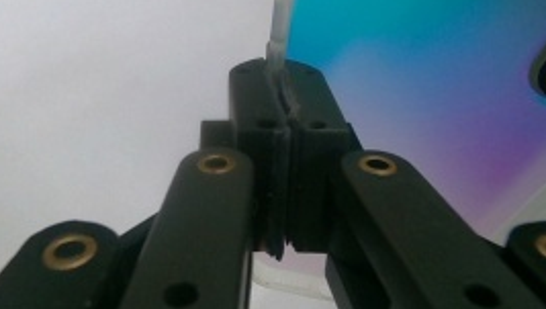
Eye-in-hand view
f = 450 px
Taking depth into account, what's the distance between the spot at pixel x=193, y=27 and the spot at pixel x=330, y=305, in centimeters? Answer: About 20.7cm apart.
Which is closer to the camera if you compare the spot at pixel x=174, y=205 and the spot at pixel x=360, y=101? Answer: The spot at pixel x=174, y=205 is nearer the lens.
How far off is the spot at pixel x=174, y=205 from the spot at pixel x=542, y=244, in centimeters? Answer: About 5.4cm.
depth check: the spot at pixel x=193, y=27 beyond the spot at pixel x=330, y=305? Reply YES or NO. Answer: YES
